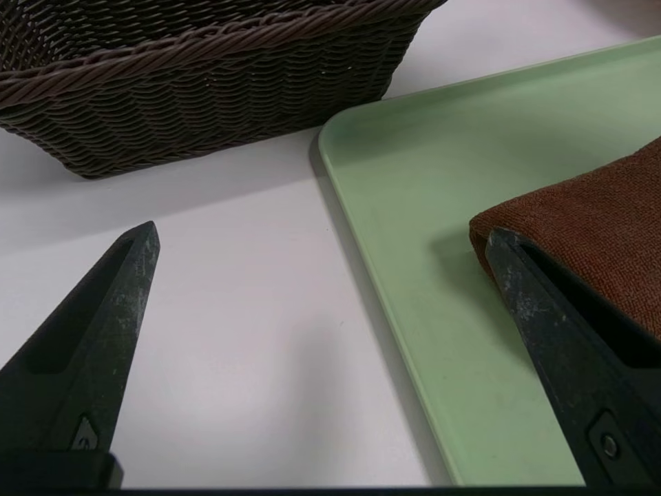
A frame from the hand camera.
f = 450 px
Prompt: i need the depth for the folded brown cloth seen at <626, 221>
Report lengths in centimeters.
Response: The folded brown cloth seen at <626, 221> lies at roughly 19.4 cm from the camera.

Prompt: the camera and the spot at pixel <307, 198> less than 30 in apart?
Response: yes

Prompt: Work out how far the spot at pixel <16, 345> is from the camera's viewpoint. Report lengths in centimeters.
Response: Seen from the camera, the spot at pixel <16, 345> lies at a depth of 23.1 cm.

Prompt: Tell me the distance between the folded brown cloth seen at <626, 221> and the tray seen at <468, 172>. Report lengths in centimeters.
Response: The distance separating the folded brown cloth seen at <626, 221> and the tray seen at <468, 172> is roughly 10.9 cm.

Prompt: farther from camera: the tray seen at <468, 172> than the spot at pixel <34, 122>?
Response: yes

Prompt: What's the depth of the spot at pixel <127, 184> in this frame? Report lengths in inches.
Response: The distance from the camera to the spot at pixel <127, 184> is 11.8 in.

